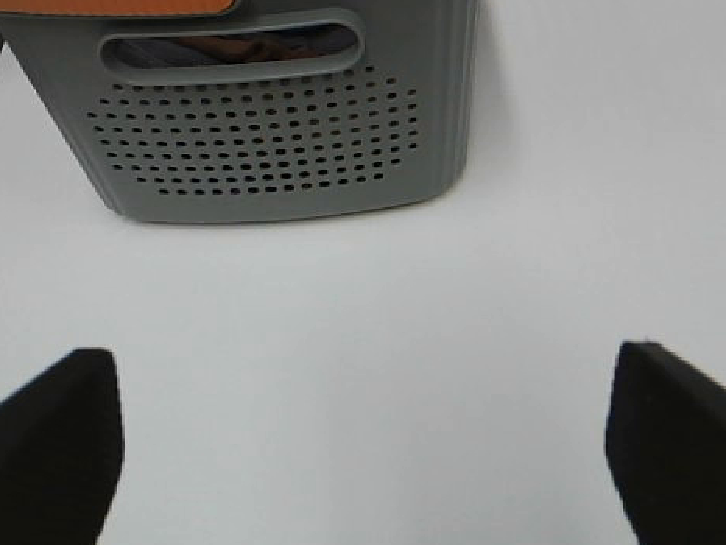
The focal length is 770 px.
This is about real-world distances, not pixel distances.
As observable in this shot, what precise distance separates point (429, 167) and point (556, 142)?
4.00 inches

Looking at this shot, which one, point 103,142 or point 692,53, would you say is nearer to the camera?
point 103,142

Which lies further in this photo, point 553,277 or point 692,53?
point 692,53

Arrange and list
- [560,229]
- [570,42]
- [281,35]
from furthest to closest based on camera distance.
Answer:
1. [570,42]
2. [560,229]
3. [281,35]

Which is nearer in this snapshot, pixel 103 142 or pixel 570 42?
pixel 103 142

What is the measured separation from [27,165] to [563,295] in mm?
352

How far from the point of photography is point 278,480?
0.376 meters

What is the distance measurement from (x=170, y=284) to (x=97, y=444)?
1.118 feet

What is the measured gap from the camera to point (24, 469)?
91mm

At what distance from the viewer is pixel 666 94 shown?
504mm

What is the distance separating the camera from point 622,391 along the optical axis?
4.64 inches

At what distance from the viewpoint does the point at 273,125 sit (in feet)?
1.297

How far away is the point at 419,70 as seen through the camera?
0.376 m

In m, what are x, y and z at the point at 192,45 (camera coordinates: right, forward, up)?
(-0.083, 0.365, 0.110)

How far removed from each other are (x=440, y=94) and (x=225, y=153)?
0.120 m

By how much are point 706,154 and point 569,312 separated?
0.488 feet

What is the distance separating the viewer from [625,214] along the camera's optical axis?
0.450 meters

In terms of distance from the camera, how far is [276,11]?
336mm

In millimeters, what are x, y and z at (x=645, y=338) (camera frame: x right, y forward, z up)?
(146, 403, -34)

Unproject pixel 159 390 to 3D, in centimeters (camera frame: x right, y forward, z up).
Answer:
(-10.5, 40.7, -6.0)

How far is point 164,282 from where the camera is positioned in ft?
1.462

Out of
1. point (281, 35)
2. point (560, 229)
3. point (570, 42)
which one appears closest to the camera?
point (281, 35)

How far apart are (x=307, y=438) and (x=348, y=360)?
46 millimetres
